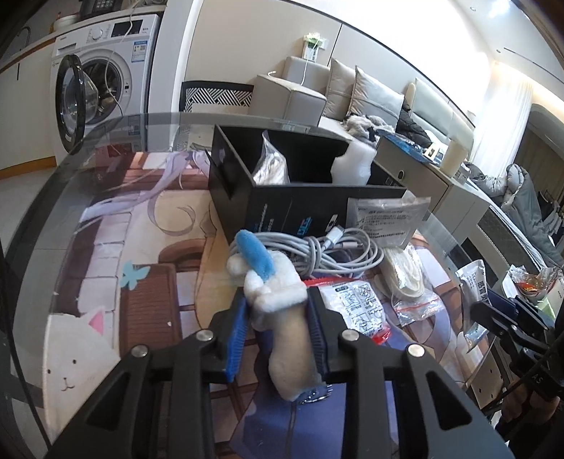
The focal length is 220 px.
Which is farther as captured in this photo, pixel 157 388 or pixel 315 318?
pixel 315 318

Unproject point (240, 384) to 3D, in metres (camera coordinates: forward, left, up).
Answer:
(0.106, 0.024, -0.091)

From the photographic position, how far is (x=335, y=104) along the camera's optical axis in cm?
135.2

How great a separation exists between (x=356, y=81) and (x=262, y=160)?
147.4cm

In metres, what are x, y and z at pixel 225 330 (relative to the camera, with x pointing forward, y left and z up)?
(0.082, 0.023, -0.041)

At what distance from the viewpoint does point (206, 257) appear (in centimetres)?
17.0

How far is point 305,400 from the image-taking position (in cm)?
10.6

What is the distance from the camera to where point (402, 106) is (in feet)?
5.31

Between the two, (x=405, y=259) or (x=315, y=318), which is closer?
(x=315, y=318)

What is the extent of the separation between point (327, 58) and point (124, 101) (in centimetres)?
144.3

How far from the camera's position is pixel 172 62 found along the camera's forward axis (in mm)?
733

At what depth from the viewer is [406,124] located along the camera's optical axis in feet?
4.75

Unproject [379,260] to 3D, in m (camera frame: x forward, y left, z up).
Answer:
(0.173, -0.083, -0.026)

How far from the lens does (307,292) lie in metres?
0.11

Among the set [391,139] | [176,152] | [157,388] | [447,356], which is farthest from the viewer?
[391,139]

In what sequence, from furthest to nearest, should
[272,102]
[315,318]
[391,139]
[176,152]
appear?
1. [272,102]
2. [391,139]
3. [176,152]
4. [315,318]

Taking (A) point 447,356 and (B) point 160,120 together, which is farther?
(B) point 160,120

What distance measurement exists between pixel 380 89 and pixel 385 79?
587 mm

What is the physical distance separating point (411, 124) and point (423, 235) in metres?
1.67

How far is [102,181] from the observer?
200 mm

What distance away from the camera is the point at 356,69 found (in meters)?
1.16

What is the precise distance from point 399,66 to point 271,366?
2384 millimetres

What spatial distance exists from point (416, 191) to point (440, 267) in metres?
0.60
